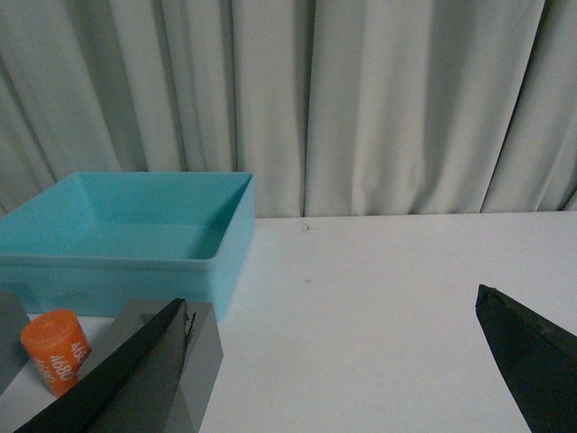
Estimate how far from the lens the spot at (205, 356) is.
Approx. 0.336 metres.

I need to know which of the surface at (361, 182) and the surface at (10, 343) is farther from the camera.
The surface at (361, 182).

distance the cylinder at (57, 350) and the spot at (205, 356)
Approx. 0.133 metres.

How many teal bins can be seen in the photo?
One

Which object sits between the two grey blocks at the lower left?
An orange, roughly cylindrical object sits between the two grey blocks.

Compared with the cylinder at (57, 350), is the surface at (357, 373) farther from the camera?
Yes.

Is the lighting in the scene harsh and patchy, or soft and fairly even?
Soft and fairly even

